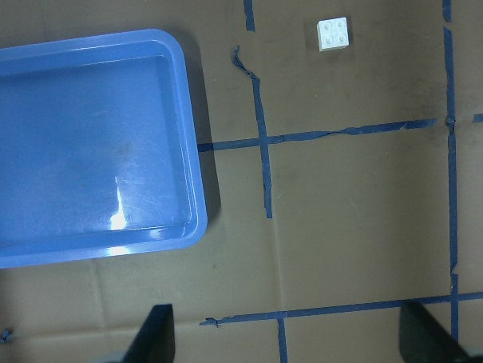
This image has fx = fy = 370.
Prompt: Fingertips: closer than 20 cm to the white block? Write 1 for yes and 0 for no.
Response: 0

